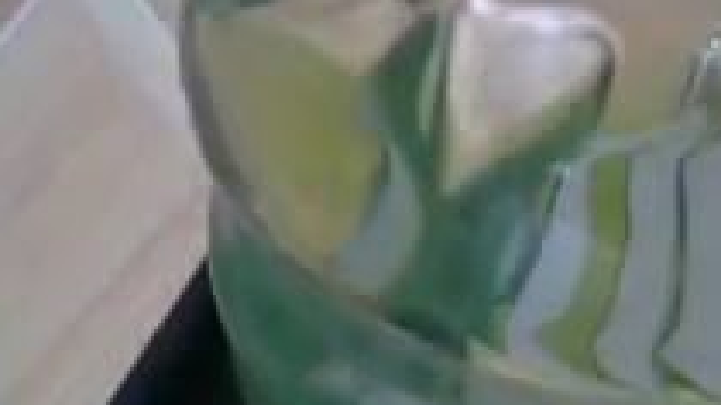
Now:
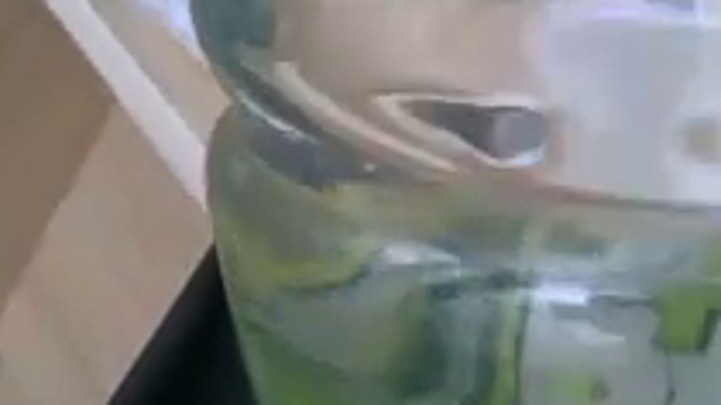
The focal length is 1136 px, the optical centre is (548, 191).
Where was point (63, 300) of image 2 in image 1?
out of view
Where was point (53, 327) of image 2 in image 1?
out of view
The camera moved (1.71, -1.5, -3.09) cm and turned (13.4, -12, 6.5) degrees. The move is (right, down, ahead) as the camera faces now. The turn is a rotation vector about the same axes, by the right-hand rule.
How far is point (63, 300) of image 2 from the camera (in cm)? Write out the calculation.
In image 1: out of view, so can't triangulate
Estimated depth ≈ 134.1 cm
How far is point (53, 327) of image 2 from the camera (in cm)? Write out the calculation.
In image 1: out of view, so can't triangulate
Estimated depth ≈ 134.2 cm
